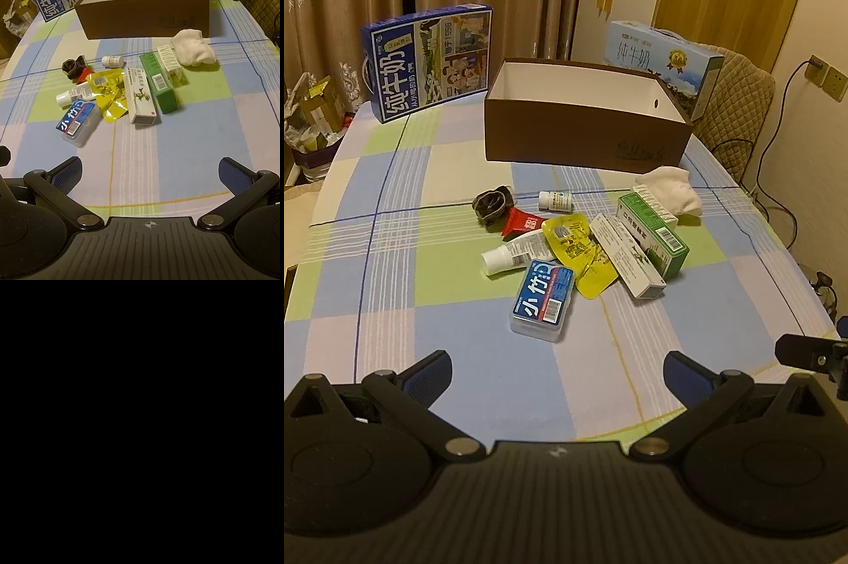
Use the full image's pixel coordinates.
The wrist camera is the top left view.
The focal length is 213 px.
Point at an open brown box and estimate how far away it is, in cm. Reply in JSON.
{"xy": [148, 17], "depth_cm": 48.6}
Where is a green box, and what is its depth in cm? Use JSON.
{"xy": [159, 82], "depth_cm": 35.7}
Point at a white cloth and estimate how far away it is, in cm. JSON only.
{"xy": [195, 48], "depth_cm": 41.1}
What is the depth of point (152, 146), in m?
0.35
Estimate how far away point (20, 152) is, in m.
0.38
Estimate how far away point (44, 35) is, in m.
0.64
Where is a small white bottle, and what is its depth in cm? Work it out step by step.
Position in the image: (112, 61)
Edges: (100, 62), (124, 61)
Size in pixels = sqrt((124 - 100)**2 + (62 - 61)**2) = 24 px
Real size ~ 5.6 cm
Depth = focal length * real size / size in pixels = 213 * 5.6 / 24 = 49.7 cm
